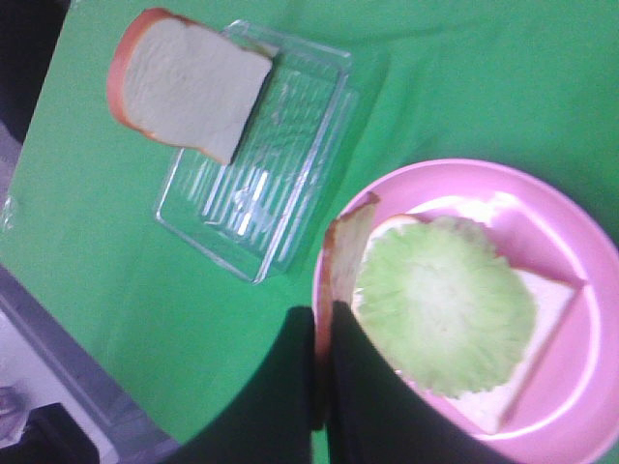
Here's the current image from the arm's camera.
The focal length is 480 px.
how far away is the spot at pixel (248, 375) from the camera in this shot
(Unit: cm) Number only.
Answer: 43.1
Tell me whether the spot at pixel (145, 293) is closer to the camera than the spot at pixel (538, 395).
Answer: No
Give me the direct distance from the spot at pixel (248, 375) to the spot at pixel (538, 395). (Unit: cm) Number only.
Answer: 23.5
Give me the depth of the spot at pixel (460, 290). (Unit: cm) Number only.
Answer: 31.8
